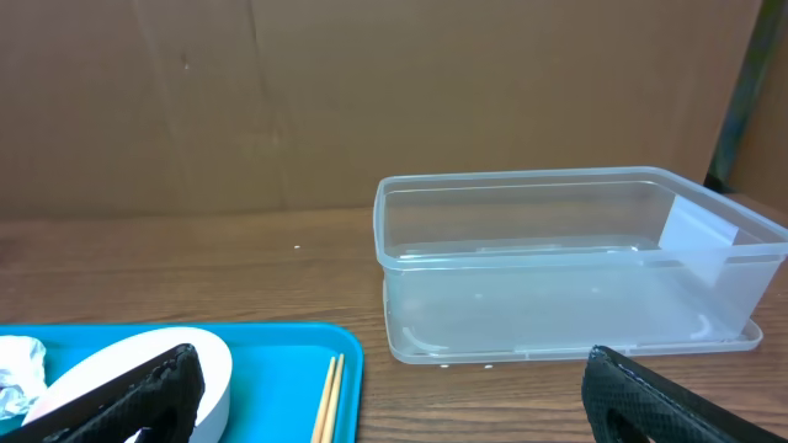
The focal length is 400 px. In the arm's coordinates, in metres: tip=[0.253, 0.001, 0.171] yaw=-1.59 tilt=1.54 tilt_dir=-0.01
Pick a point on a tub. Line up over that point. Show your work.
Tub: at (554, 263)
Spot straight below the gripper: below the image
Error right in the image: about 0.111 m
Error up in the image: about 0.170 m
Image right, in the arm's axes = (cos(yaw), sin(yaw)) = (cos(-1.59), sin(-1.59)) = (-0.019, -1.000)
Image up, in the arm's axes = (-sin(yaw), cos(yaw)) = (1.000, -0.019)
Move = error right * image right + error up * image up = 0.111 * (-0.019, -1.000) + 0.170 * (1.000, -0.019) = (0.168, -0.114) m
Goal = tip + move = (0.253, 0.001) + (0.168, -0.114) = (0.421, -0.113) m
Length of the move = sqrt(0.168^2 + (-0.114)^2) = 0.203 m
Lined up before moving (within 0.02 m)? 0.203 >= 0.02, so no
